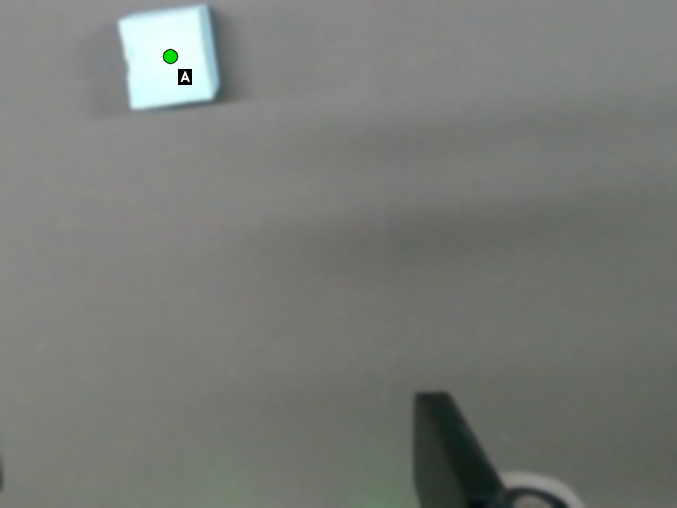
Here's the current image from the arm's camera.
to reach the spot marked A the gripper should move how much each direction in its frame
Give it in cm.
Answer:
4.9 centimetres to the left / 11.3 centimetres up / 34.3 centimetres forward
